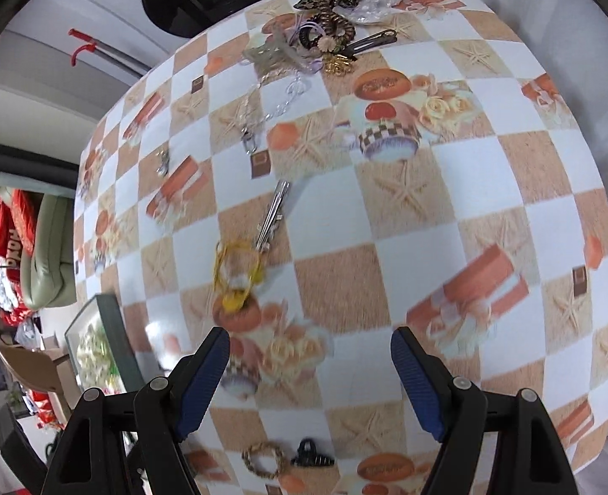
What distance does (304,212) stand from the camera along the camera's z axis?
211 mm

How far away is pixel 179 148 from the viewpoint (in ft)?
0.886

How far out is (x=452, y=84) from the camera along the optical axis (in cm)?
17.5

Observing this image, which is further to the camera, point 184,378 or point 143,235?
point 143,235

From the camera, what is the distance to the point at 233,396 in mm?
219

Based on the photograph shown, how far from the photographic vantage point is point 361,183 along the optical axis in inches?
7.76

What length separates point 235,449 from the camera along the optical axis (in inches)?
8.43

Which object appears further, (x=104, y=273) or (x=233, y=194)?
(x=104, y=273)

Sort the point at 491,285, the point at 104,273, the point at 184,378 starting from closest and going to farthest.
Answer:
the point at 184,378 → the point at 491,285 → the point at 104,273

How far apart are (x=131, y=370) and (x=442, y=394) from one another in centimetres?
35.7

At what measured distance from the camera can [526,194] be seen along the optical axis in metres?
0.150

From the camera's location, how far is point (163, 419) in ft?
0.177

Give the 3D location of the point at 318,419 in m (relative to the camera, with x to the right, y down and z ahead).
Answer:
(0.012, 0.149, 0.190)

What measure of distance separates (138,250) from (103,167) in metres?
0.218

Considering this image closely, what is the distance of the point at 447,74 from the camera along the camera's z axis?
0.579 feet

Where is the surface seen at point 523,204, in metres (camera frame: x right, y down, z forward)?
(0.176, -0.039, 0.151)

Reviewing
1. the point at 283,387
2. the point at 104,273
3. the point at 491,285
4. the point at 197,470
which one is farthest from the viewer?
the point at 104,273

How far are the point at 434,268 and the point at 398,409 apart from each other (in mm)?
117

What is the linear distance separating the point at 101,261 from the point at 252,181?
0.985 feet

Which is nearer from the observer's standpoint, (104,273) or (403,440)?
(403,440)

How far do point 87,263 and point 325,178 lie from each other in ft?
1.406

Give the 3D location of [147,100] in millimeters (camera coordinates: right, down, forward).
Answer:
(-252, -241, 310)

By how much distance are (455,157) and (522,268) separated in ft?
0.341
